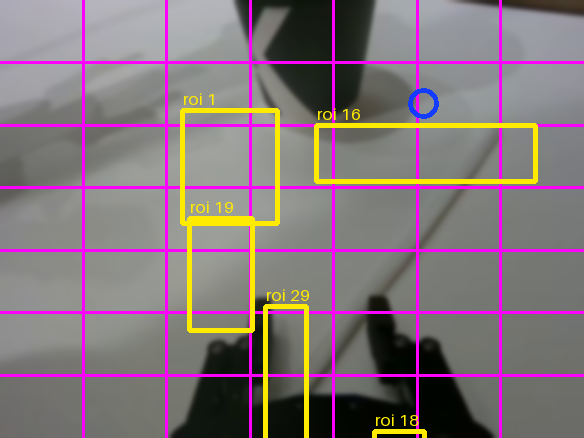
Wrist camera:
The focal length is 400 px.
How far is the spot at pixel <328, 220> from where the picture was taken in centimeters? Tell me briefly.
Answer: Around 22 cm.
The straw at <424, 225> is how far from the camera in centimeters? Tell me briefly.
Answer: About 21 cm from the camera.
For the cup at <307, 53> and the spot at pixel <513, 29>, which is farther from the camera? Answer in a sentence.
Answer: The farther one is the spot at pixel <513, 29>.
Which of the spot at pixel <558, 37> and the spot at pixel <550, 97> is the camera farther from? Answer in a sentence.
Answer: It's the spot at pixel <558, 37>.
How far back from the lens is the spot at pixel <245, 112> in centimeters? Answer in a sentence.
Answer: It's 29 cm away.
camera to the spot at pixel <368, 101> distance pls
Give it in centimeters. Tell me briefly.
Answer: Around 28 cm.
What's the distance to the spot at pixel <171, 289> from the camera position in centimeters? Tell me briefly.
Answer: About 20 cm from the camera.
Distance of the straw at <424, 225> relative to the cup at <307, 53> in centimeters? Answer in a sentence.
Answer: My estimate is 11 cm.
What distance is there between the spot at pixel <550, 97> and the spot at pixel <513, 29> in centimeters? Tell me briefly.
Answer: About 9 cm apart.
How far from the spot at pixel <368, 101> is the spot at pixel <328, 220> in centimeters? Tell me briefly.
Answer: Estimated: 11 cm.
